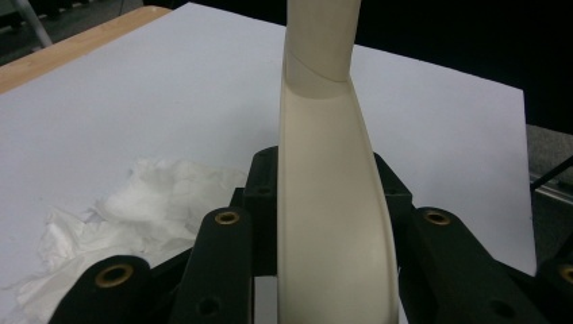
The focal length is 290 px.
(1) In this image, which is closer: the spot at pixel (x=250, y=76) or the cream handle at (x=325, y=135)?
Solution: cream handle at (x=325, y=135)
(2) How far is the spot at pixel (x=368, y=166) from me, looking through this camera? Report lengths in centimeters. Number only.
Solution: 8.0
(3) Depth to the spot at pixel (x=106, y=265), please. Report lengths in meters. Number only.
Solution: 0.061
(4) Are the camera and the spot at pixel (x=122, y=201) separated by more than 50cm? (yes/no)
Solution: No.
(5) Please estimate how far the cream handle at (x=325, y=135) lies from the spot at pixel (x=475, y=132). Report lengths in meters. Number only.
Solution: 0.281
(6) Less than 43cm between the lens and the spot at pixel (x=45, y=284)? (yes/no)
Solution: Yes.
